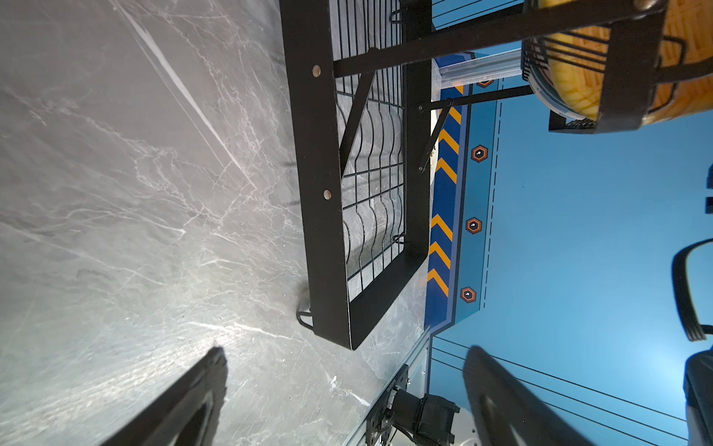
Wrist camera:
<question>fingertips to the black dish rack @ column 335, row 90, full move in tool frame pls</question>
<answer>left: 0.7cm, up: 8.4cm and forward: 16.0cm</answer>
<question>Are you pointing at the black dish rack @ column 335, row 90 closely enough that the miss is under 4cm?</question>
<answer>no</answer>
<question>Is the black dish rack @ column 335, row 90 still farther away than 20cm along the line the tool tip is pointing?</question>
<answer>no</answer>
